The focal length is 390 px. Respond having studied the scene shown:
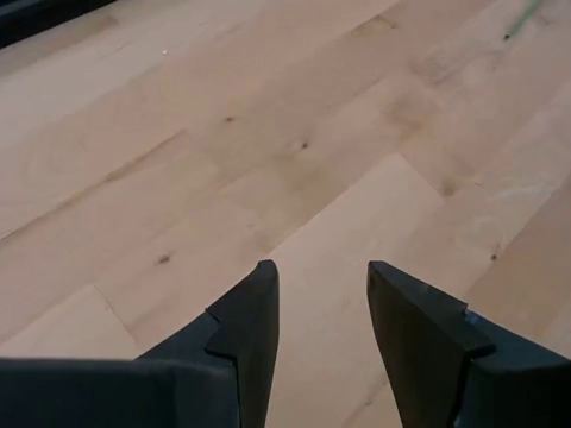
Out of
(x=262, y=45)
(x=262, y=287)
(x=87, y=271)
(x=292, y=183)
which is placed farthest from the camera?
(x=262, y=45)

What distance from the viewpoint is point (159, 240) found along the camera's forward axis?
220 mm

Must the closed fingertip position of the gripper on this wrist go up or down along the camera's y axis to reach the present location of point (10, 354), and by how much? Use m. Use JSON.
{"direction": "down", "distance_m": 0.049}

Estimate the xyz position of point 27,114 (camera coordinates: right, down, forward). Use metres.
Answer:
(-0.159, -0.061, 0.237)

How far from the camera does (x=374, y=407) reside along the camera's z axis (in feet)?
0.668

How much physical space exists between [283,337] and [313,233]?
64 mm

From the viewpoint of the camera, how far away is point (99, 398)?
0.035 m

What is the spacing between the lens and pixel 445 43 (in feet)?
1.049

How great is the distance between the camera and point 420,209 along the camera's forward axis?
25.4 cm

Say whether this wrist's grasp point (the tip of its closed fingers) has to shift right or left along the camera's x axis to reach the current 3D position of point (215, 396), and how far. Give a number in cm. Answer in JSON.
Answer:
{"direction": "left", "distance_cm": 1.9}

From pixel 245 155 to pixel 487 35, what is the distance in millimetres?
247

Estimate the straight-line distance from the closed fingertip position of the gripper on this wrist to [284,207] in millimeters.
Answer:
133

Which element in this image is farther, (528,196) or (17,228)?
(528,196)

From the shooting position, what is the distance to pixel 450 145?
0.916 ft

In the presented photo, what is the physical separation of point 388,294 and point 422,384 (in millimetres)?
21

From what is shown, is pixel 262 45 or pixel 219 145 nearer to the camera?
pixel 219 145

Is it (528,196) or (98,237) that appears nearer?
(98,237)

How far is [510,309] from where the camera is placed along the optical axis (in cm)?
23.7

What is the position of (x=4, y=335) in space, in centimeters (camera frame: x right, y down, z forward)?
(-14.0, 6.1, 18.9)

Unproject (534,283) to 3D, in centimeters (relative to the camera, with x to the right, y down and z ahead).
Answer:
(16.2, 4.5, 24.7)

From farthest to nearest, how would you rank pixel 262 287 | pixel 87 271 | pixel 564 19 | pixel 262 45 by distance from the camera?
pixel 564 19 > pixel 262 45 > pixel 87 271 > pixel 262 287

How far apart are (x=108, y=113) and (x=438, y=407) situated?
248 millimetres

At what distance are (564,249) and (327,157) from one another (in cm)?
17.5

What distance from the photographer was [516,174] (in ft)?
0.916

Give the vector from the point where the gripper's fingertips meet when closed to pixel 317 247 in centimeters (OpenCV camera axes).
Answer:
(0.8, 0.0, 12.4)

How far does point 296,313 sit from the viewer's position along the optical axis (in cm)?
21.6

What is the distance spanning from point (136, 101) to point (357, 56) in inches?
6.58
